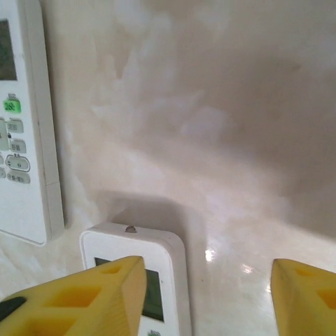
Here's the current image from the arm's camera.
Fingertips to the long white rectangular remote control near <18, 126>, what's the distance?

The distance separating the long white rectangular remote control near <18, 126> from the fingertips is 11.8 cm.

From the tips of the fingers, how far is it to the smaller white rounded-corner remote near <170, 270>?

The smaller white rounded-corner remote near <170, 270> is located 3.2 cm from the end effector's fingertips.

